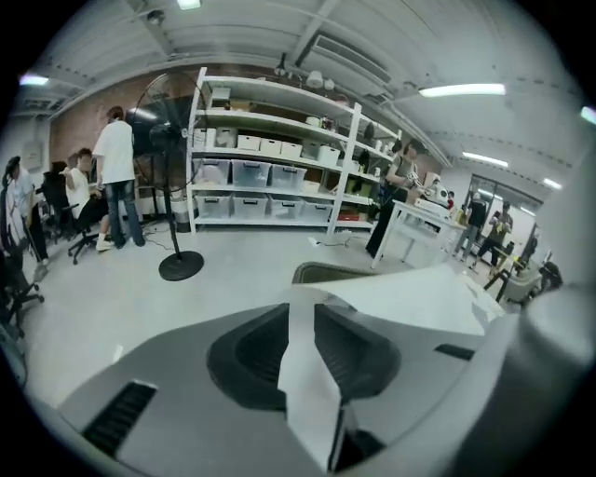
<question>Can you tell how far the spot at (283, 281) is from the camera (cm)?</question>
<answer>119.7 centimeters.</answer>
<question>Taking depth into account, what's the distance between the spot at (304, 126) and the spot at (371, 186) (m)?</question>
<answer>1.517 meters.</answer>
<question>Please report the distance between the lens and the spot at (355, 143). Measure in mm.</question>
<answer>1718 millimeters.</answer>
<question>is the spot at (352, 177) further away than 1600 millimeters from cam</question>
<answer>Yes.</answer>
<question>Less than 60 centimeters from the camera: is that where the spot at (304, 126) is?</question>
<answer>No.</answer>
